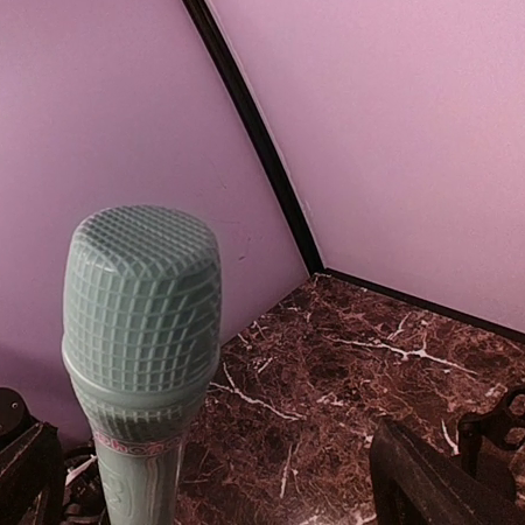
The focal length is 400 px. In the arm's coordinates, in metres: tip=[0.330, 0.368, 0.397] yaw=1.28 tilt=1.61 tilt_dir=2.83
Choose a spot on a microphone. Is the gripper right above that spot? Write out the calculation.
Microphone: pixel (142, 285)
Going straight down, the gripper lands: below the picture
Offset right in the picture ≈ 0.011 m
Offset up in the picture ≈ -0.012 m (measured parallel to the ground, though from here the point appears above the landing spot)
Picture right, in the arm's axes = (cos(yaw), sin(yaw)) = (cos(1.28), sin(1.28)) = (0.287, 0.958)
Picture up, in the arm's axes = (-sin(yaw), cos(yaw)) = (-0.958, 0.287)
Move = offset right × picture right + offset up × picture up = 0.011 × (0.287, 0.958) + (-0.012) × (-0.958, 0.287) = (0.015, 0.007) m
New position = tip + move = (0.330, 0.368) + (0.015, 0.007) = (0.345, 0.375) m
Distance to move = √(0.015² + 0.007²) = 0.017 m
Lined up (within 0.02 m)? 0.017 < 0.02, so yes
